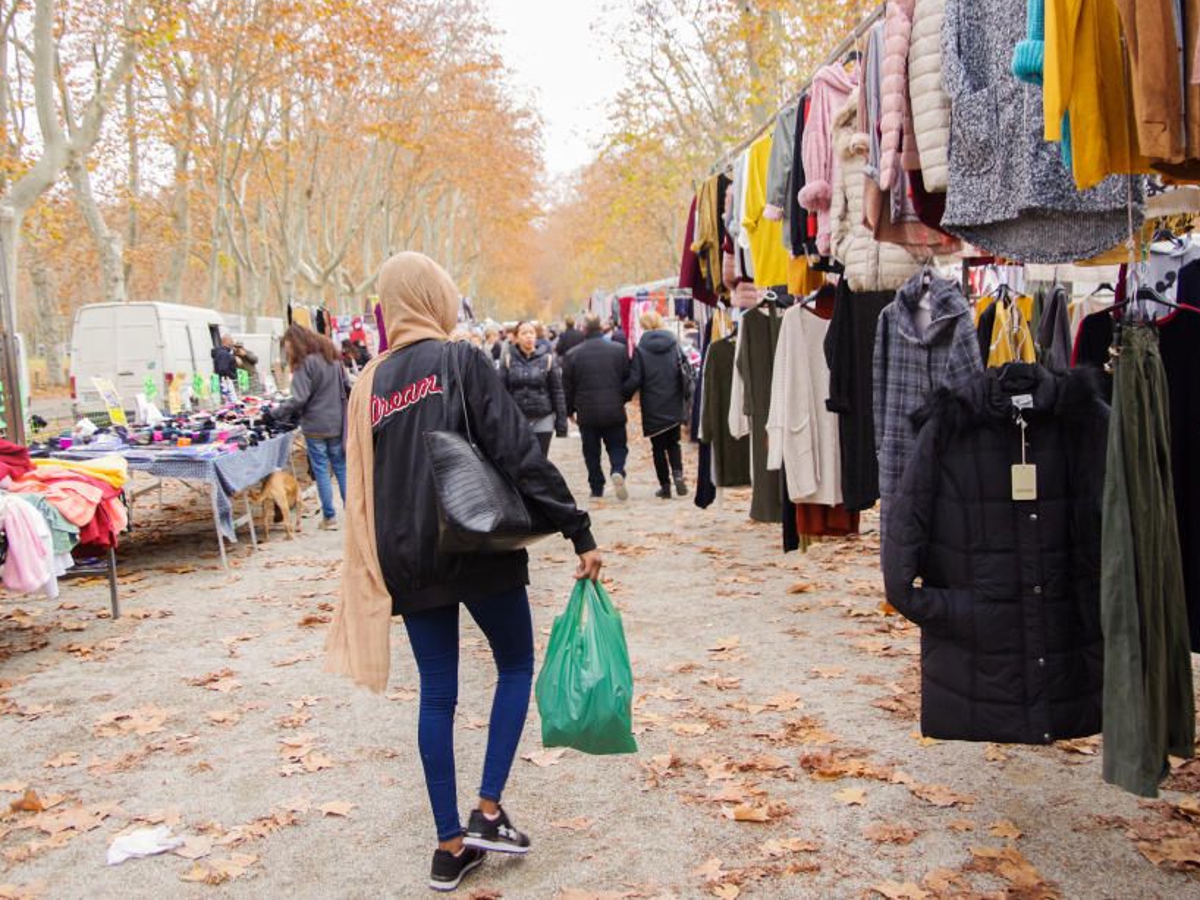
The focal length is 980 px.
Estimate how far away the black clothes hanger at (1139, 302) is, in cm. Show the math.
Endpoints: (1114, 300), (1181, 306)
True size ≈ 22.6 cm
Size in pixels = sqrt((1181 - 1114)^2 + (306 - 300)^2) = 67 px
Distance = focal length * true size / size in pixels = 980 * 22.6 / 67 = 330.6 cm
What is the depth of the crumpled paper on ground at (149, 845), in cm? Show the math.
Endpoints: (105, 854), (182, 836)
True size ≈ 30.0 cm
Size in pixels = sqrt((182 - 105)^2 + (854 - 836)^2) = 79 px
Distance = focal length * true size / size in pixels = 980 * 30.0 / 79 = 372.2 cm
